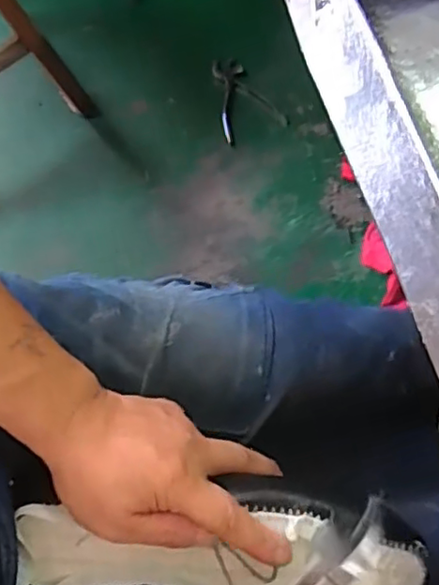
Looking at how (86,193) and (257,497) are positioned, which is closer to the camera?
(257,497)

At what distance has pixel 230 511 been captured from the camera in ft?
1.205

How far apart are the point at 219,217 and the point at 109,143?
0.848 ft

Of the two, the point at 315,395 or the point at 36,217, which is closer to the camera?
the point at 315,395

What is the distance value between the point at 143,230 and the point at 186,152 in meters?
0.162

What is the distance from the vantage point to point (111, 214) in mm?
1078

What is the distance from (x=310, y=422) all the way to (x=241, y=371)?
10.5cm

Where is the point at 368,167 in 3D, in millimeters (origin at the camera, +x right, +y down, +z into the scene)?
(91, -77, 377)

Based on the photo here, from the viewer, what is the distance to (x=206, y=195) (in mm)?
1082

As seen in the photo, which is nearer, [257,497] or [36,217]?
[257,497]

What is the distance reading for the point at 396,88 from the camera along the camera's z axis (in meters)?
0.365

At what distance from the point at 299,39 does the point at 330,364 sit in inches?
9.92

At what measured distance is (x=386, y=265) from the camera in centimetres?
102.3

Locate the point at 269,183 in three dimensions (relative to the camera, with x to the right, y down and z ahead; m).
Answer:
(0.088, -0.193, 1.075)

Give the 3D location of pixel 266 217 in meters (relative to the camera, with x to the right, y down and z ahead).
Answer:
(0.082, -0.130, 1.066)

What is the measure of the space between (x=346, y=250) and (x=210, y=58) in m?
0.463

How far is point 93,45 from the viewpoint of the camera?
1.203 m

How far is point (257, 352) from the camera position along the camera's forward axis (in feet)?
1.570

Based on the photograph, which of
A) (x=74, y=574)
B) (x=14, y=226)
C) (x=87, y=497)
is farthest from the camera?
(x=14, y=226)

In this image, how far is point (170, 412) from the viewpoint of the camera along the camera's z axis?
1.341 feet

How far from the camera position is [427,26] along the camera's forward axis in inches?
15.21

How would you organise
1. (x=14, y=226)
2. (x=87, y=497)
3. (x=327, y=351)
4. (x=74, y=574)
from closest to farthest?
(x=87, y=497)
(x=74, y=574)
(x=327, y=351)
(x=14, y=226)

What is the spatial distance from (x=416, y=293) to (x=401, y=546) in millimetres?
158
